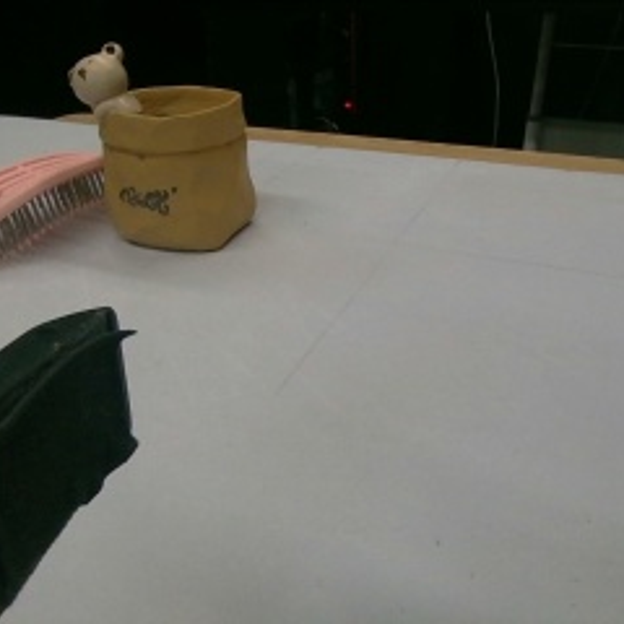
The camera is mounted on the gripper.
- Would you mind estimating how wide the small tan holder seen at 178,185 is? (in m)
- 0.076 metres
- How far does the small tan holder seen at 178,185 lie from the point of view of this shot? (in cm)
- 29.6 centimetres
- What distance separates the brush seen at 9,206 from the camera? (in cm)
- 31.6 centimetres
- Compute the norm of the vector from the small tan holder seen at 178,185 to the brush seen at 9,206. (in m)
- 0.104 metres
